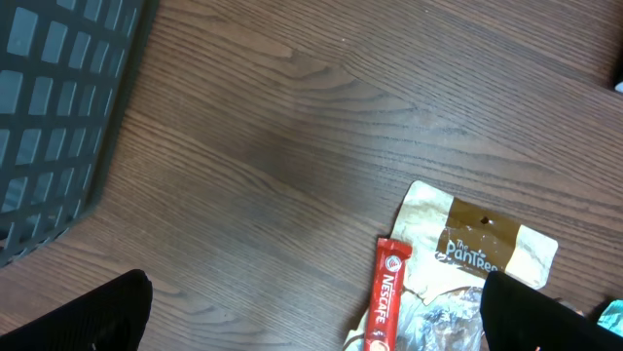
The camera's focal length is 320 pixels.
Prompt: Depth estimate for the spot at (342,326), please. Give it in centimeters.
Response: 34.1 cm

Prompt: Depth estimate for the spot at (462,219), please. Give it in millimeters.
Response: 309 mm

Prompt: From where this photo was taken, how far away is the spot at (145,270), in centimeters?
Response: 34.8 cm

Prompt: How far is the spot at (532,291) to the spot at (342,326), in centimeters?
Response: 29.7 cm

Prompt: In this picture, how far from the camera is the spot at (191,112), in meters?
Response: 0.322 m

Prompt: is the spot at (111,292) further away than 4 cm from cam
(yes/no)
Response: yes

